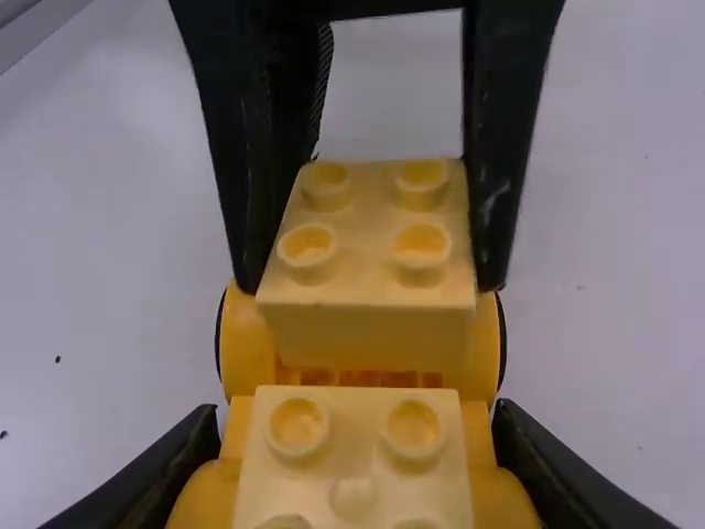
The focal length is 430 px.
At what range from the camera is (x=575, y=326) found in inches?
4.67

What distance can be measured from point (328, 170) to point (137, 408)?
79mm

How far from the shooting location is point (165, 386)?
0.113 metres

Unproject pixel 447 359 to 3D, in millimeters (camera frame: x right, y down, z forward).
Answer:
(16, 15, 73)

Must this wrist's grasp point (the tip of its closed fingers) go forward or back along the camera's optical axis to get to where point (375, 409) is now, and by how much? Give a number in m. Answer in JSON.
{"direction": "back", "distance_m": 0.030}

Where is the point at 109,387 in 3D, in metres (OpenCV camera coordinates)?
(-0.064, 0.031, 0.113)

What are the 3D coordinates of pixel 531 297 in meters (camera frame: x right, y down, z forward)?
(0.052, 0.008, 0.126)

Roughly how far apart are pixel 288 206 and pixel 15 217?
140mm

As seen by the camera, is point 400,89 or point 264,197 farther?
point 400,89

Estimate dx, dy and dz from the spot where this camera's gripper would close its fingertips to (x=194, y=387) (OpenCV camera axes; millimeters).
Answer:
(-42, -4, 17)

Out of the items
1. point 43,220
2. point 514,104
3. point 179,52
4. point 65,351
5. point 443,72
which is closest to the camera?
point 514,104

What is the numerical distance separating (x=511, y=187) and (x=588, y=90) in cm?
17.9

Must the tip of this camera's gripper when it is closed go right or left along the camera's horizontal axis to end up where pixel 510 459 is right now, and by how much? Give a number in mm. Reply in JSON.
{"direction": "right", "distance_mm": 29}

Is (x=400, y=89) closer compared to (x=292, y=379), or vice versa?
(x=292, y=379)

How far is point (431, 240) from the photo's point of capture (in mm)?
68

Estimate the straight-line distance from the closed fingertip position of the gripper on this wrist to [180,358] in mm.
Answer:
54

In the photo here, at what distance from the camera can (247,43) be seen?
0.198 feet

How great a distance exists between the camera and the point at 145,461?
68 millimetres

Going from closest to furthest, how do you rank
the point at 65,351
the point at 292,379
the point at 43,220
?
the point at 292,379 < the point at 65,351 < the point at 43,220

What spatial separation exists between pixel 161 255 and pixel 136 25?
0.214 meters

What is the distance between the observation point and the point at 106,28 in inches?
10.77

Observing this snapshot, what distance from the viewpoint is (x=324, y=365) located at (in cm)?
7.8

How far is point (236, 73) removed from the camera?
6.1 centimetres

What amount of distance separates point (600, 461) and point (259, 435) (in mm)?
78

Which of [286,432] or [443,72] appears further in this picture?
[443,72]

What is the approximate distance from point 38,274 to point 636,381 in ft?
0.588

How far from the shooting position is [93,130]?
0.196 metres
